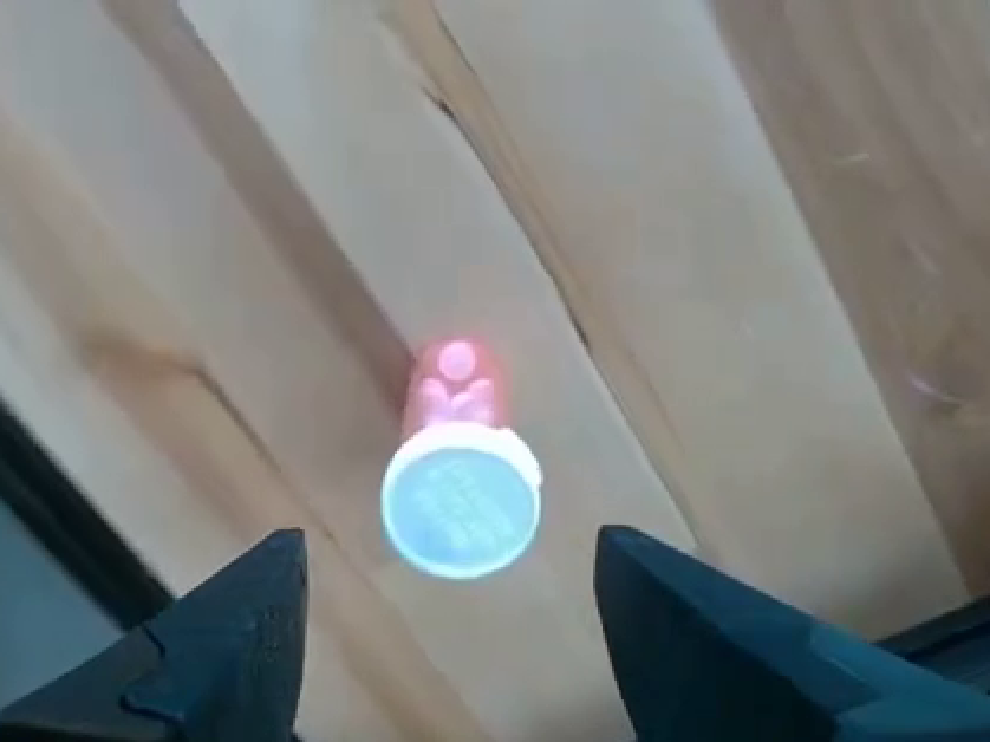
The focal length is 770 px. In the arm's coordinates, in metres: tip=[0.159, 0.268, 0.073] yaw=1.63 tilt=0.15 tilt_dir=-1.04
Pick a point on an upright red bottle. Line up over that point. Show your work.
Upright red bottle: pixel (459, 492)
Spot straight below the gripper: (471, 480)
Gap right in the image ≈ -0.002 m
Gap up in the image ≈ -0.003 m
Image right, in the arm's axes = (cos(yaw), sin(yaw)) = (cos(1.63), sin(1.63)) = (-0.059, 0.998)
Image up, in the arm's axes = (-sin(yaw), cos(yaw)) = (-0.998, -0.059)
Move = gap right × image right + gap up × image up = -0.002 × (-0.059, 0.998) + (-0.003) × (-0.998, -0.059) = (0.003, -0.002) m
New position = tip + move = (0.159, 0.268) + (0.003, -0.002) = (0.162, 0.266) m
Distance to move = √(0.003² + (-0.002)²) = 0.004 m
Lined up to begin with (within 0.02 m)? 0.004 < 0.02, so yes
